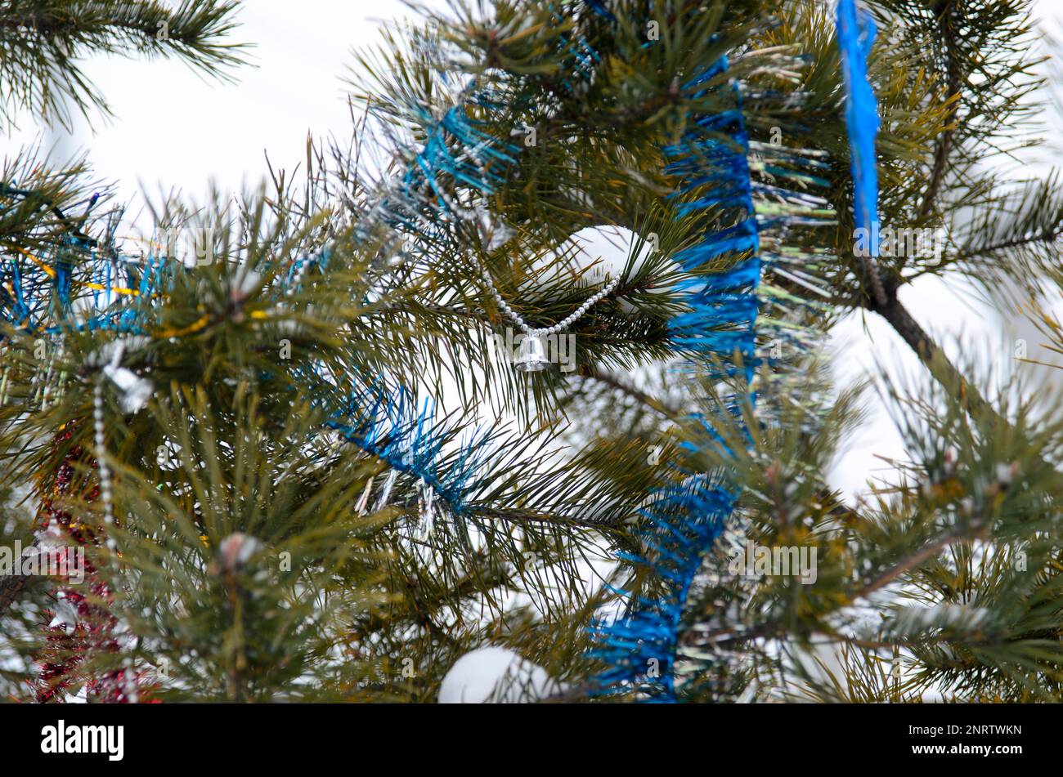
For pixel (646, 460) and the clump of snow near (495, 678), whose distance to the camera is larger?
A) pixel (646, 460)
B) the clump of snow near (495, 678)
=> A
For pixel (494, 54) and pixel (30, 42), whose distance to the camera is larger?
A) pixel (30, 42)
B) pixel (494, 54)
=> A
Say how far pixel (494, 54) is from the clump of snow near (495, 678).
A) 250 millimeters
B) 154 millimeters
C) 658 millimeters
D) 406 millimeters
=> D
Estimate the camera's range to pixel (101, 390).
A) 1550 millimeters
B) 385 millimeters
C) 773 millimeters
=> C
